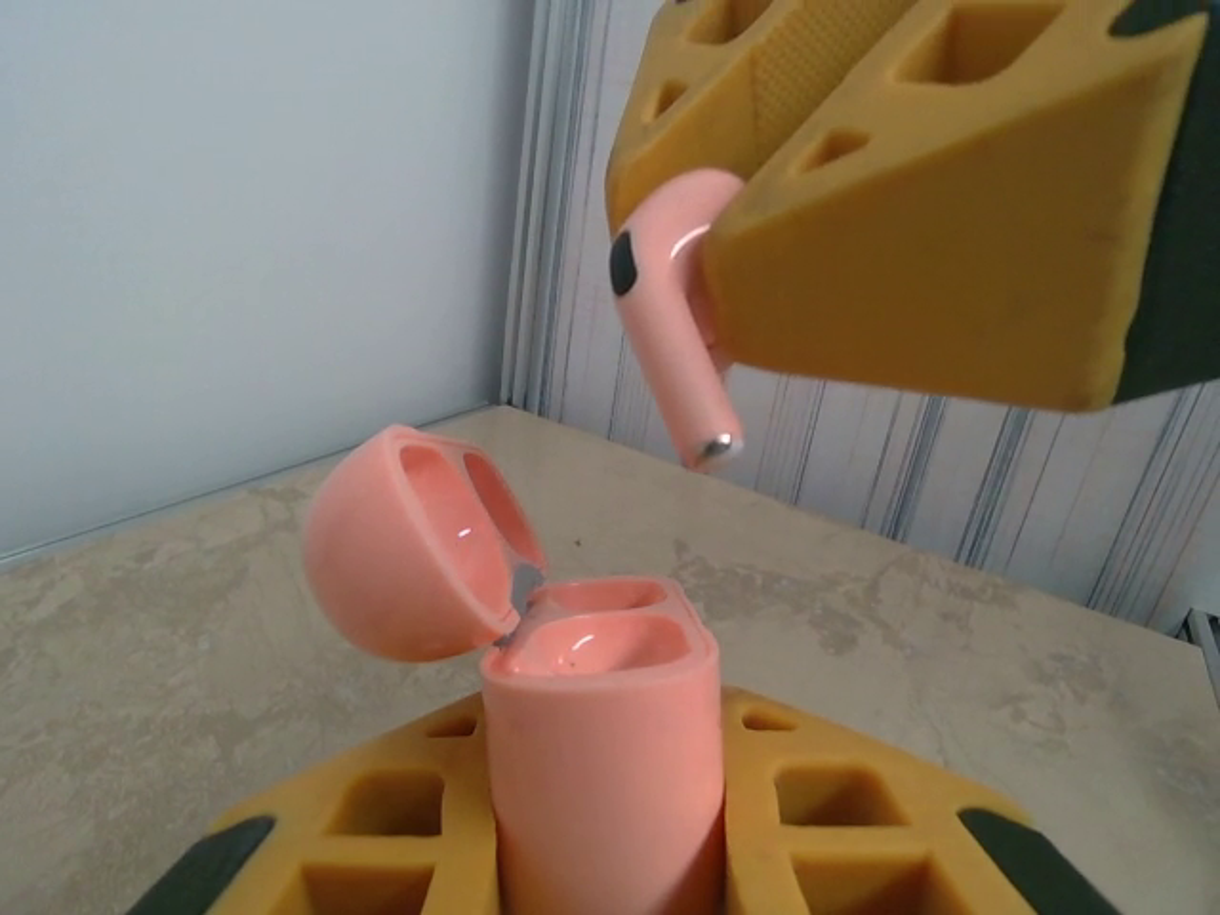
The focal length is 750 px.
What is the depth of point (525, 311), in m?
0.917
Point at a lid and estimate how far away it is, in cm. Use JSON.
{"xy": [426, 561], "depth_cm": 5.7}
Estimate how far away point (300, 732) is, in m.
0.384
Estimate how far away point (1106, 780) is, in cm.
43.0
